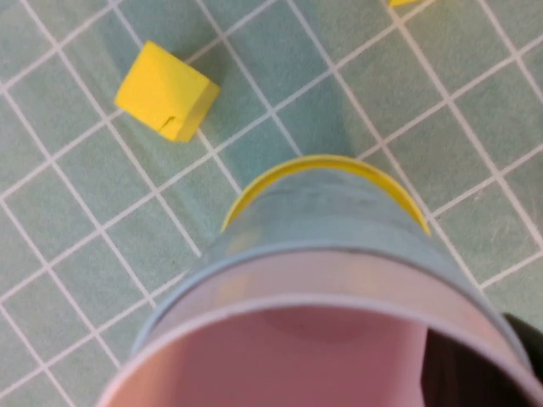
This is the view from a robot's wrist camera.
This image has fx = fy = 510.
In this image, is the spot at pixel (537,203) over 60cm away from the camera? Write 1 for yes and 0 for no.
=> 0
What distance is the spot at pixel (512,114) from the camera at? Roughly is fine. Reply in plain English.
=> It's 27cm away.
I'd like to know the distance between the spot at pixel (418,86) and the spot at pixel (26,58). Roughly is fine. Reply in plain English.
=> About 22cm apart.
